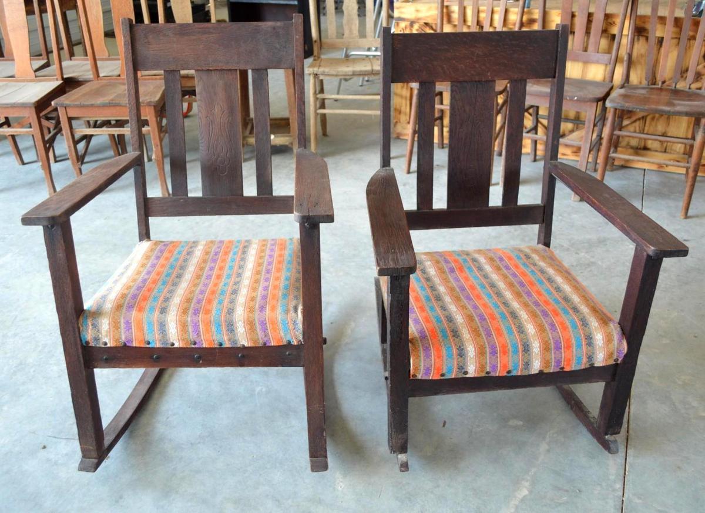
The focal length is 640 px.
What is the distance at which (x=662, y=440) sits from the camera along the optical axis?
1.58 m

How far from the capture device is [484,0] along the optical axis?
3352mm

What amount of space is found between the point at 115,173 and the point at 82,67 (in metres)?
2.29

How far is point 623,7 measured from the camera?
9.21ft

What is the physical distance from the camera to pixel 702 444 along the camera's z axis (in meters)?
1.56

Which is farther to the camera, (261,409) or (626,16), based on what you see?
(626,16)

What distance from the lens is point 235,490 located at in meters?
1.45

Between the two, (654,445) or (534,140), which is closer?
(654,445)

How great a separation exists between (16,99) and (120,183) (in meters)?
0.62

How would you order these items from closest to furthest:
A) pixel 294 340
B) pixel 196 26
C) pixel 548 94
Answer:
1. pixel 294 340
2. pixel 196 26
3. pixel 548 94

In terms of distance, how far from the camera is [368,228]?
2723 millimetres

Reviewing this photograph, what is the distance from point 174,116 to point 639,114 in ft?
8.29

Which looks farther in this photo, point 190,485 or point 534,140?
point 534,140

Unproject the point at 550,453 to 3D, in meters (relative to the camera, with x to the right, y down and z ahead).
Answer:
(0.48, 0.48, 1.55)

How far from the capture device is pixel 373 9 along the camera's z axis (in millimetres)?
3332

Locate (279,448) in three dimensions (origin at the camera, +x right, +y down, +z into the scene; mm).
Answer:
(-179, 473, 1576)

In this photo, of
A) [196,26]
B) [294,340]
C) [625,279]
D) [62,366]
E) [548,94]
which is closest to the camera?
[294,340]

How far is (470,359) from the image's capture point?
4.19 ft

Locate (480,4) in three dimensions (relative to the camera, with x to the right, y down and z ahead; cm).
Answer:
(67, -131, 332)

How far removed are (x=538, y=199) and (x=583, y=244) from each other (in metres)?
0.52

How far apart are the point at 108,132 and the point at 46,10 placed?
1130mm

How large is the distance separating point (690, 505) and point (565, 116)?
2487 mm

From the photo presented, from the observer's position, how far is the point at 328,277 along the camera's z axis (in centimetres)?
235
